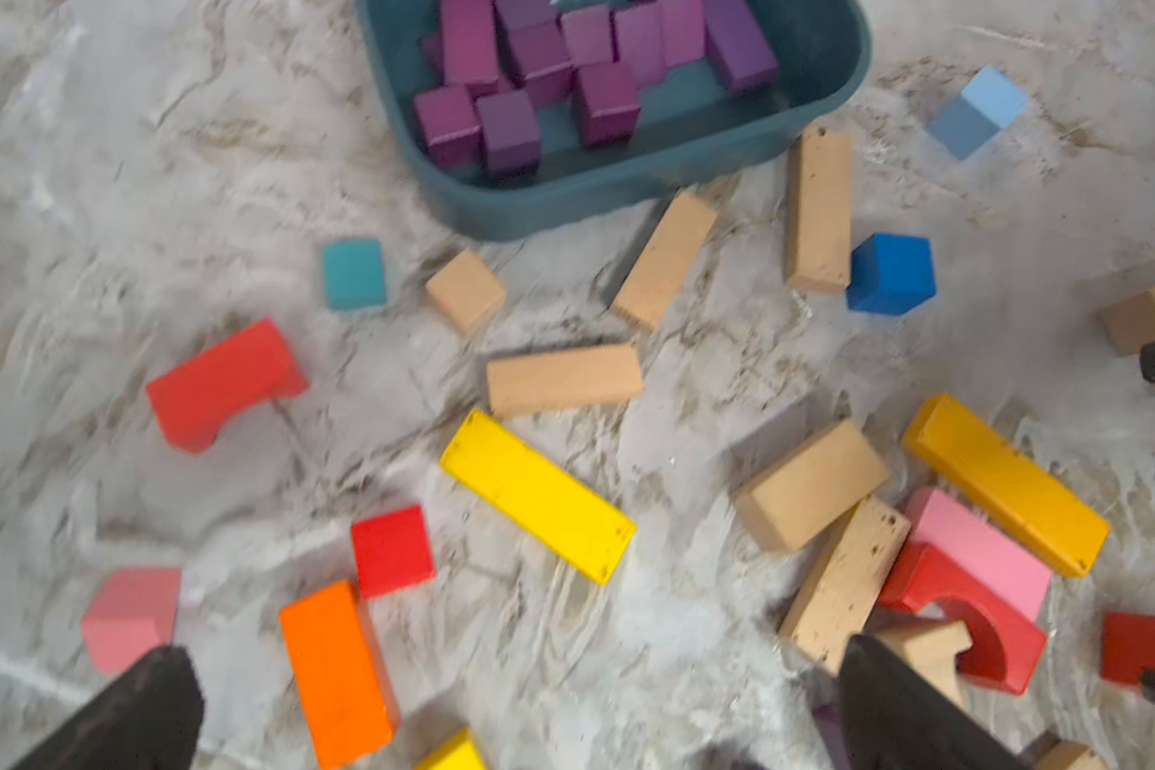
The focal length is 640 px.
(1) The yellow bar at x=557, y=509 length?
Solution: The longest measurement of the yellow bar at x=557, y=509 is around 8.9 cm.
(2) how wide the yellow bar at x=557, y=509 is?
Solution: The physical width of the yellow bar at x=557, y=509 comes out to 2.9 cm.
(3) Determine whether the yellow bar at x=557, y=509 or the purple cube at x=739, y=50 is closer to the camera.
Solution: Comparing the yellow bar at x=557, y=509 and the purple cube at x=739, y=50, the smaller distance from the camera belongs to the yellow bar.
